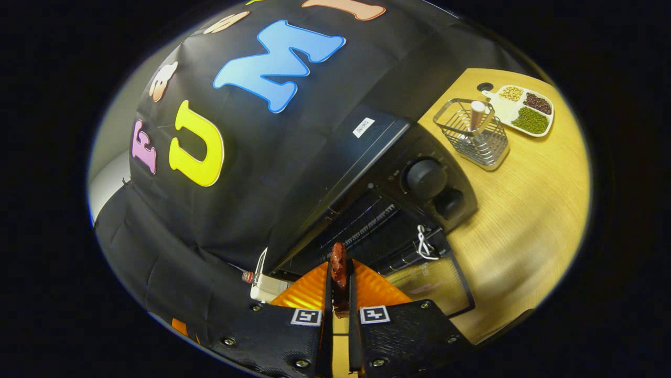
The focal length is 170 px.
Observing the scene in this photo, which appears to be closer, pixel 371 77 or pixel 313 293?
pixel 313 293

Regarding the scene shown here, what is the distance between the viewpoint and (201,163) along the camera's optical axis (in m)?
0.437

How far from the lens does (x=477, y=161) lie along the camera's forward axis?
0.198 metres

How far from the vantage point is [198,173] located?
1.510 feet

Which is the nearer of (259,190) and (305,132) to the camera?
(305,132)

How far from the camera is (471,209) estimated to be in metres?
0.176

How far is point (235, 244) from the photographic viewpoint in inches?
26.25

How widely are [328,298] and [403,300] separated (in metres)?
0.043

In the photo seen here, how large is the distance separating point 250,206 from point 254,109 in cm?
41.1

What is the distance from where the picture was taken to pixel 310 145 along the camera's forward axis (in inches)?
18.48

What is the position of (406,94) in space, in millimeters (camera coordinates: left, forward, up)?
(-179, 334, 285)

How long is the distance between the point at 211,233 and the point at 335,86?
85.3cm

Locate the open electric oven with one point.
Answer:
(391, 181)

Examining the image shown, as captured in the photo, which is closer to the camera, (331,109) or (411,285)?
(411,285)

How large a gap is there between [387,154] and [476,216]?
0.185 meters

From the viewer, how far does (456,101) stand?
18.6 centimetres

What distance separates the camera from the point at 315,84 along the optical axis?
0.356m

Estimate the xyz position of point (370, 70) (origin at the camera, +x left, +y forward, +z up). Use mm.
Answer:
(-86, 314, 352)
